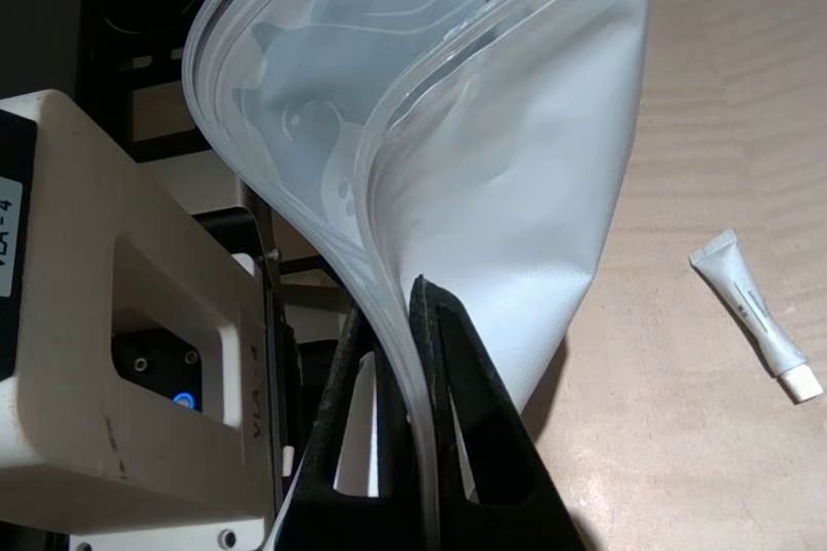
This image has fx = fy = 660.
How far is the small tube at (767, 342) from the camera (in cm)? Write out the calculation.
Actual size: about 7.2 cm
Edges: (709, 242), (801, 401)
Size in pixels = sqrt((801 - 709)^2 + (401 - 242)^2) = 184 px
Depth = focal length * actual size / size in pixels = 660 * 7.2 / 184 = 25.8 cm
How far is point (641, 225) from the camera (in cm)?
29.4
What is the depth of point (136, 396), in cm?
26.7
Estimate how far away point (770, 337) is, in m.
0.255
